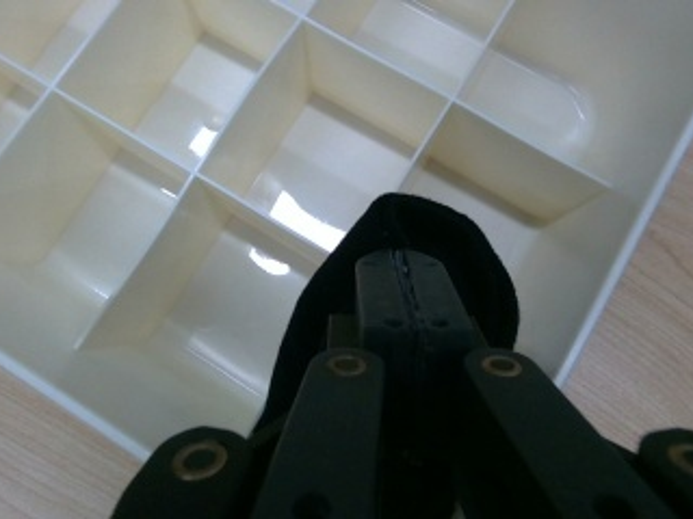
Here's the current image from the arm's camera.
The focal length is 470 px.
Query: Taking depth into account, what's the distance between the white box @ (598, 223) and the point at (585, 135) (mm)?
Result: 71 mm
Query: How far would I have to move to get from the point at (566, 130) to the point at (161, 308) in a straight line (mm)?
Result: 179 mm
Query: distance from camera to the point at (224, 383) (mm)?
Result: 185 mm
